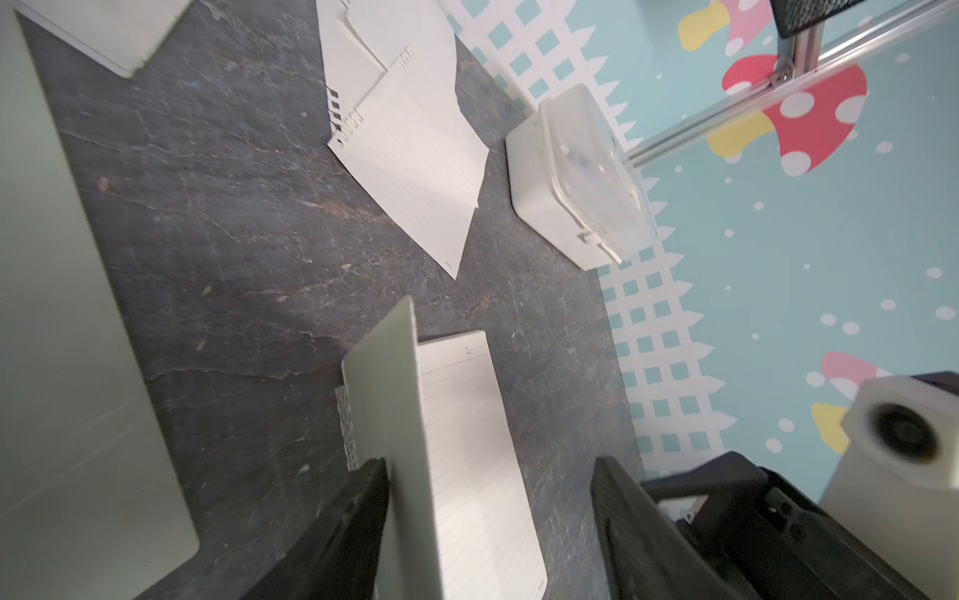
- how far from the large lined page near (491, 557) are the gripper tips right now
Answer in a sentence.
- It's 21.4 centimetres.
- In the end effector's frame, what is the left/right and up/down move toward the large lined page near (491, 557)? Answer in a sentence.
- It's 0.6 centimetres to the right and 19.8 centimetres down.
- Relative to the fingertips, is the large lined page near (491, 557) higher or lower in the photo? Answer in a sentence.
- In the photo, the large lined page near (491, 557) appears lower than the fingertips.
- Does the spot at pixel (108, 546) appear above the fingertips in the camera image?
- No.
